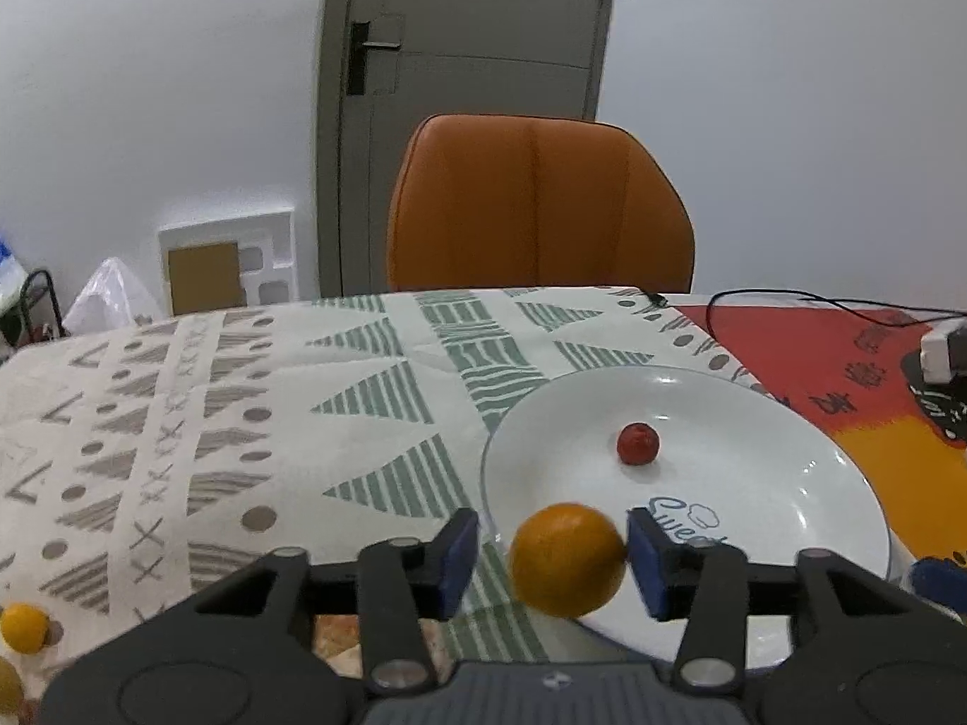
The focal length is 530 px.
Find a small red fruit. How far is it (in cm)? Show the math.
Position in the image: (639, 441)
Opposite edges: (616, 444), (659, 444)
Span in pixels = 659 − 616 = 43 px
Physical span ≈ 2.5 cm
Distance = focal length × physical span / span in pixels = 530 × 2.5 / 43 = 30.8 cm
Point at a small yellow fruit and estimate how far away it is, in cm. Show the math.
Position in the image: (569, 553)
Opposite edges: (513, 540), (621, 580)
Span in pixels = √((621 − 513)² + (580 − 540)²) = 115 px
Physical span ≈ 3.1 cm
Distance = focal length × physical span / span in pixels = 530 × 3.1 / 115 = 14.3 cm
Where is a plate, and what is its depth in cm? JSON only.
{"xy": [745, 473], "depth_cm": 29.5}
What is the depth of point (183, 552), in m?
0.196
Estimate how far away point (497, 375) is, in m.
0.359
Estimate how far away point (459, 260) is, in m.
0.661
